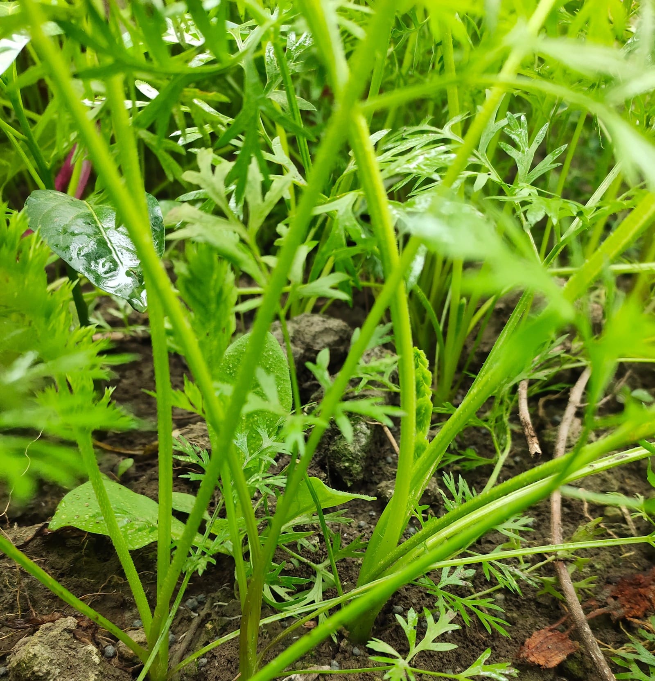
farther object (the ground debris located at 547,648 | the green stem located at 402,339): The ground debris.
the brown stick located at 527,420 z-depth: 363 millimetres.
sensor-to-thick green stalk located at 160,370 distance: 245 millimetres.
